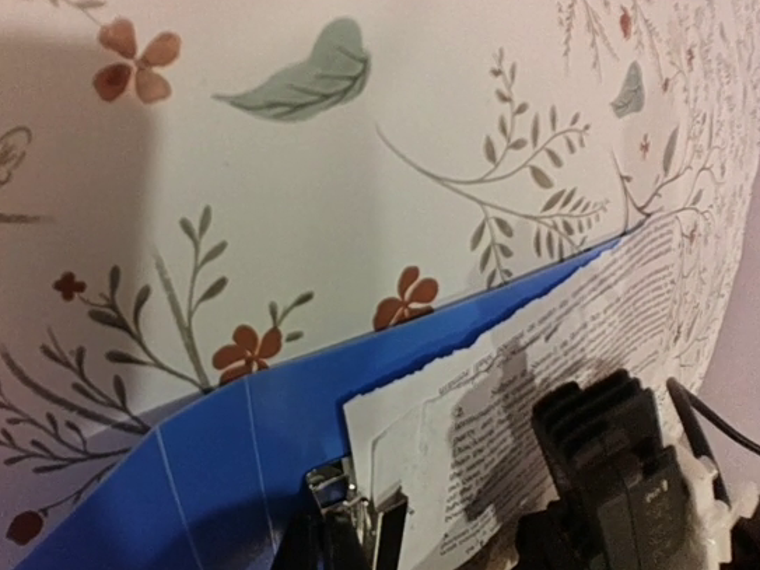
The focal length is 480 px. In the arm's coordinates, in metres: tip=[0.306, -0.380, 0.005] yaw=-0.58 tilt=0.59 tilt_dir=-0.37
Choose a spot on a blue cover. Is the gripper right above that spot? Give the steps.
Blue cover: at (168, 548)
Spot straight below the gripper: (312, 524)
Error right in the picture ≈ -0.030 m
Error up in the picture ≈ 0.006 m (as if seen from straight overhead; perspective puts the point's pixel below the landing spot)
Picture right, in the arm's axes = (cos(yaw), sin(yaw)) = (cos(-0.58), sin(-0.58)) = (0.836, -0.548)
Picture up, in the arm's axes = (-sin(yaw), cos(yaw)) = (0.548, 0.836)
Move = error right × picture right + error up × picture up = -0.030 × (0.836, -0.548) + 0.006 × (0.548, 0.836) = (-0.022, 0.021) m
Goal = tip + move = (0.306, -0.380) + (-0.022, 0.021) = (0.284, -0.359) m
Length of the move = √((-0.022)² + 0.021²) = 0.030 m
Lined up (within 0.02 m)? 0.030 ≥ 0.02, so no
